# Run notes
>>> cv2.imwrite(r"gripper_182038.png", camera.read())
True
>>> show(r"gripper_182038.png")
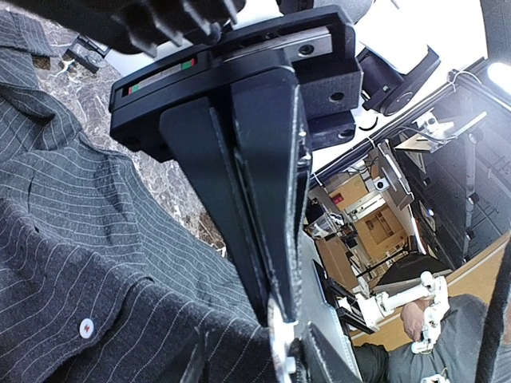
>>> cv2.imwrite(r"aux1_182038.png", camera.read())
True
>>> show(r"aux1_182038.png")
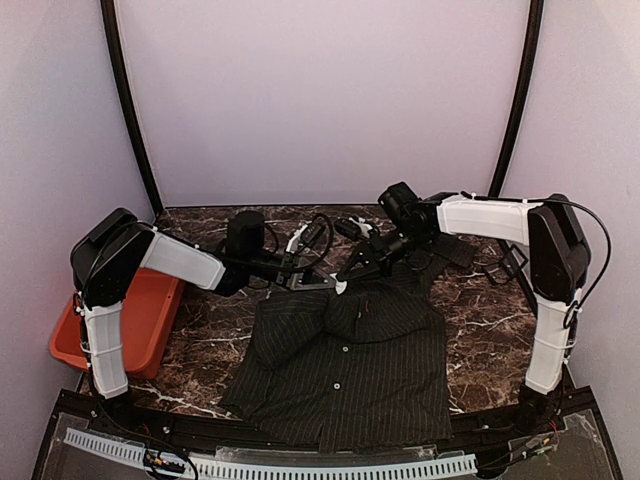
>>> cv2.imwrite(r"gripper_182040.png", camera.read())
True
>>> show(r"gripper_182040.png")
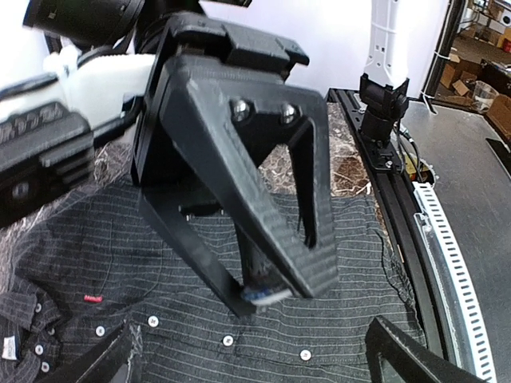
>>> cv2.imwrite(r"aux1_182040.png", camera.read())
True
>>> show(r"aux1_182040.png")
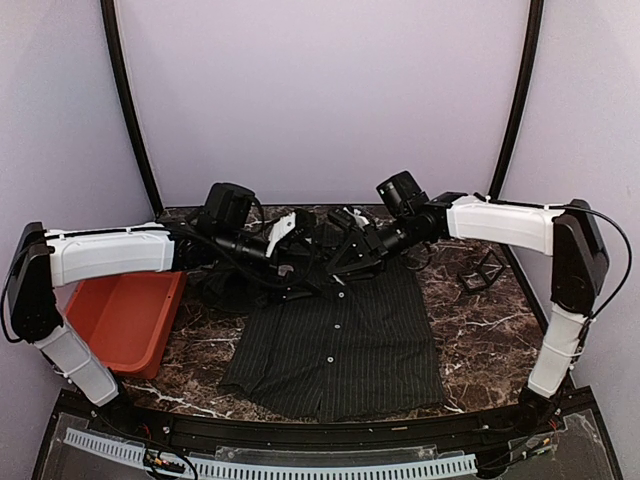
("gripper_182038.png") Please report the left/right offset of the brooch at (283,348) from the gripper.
right 0.9cm
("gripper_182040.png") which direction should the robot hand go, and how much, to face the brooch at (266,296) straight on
right 0.4cm, up 1.3cm
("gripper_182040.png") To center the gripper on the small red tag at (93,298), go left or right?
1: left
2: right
1
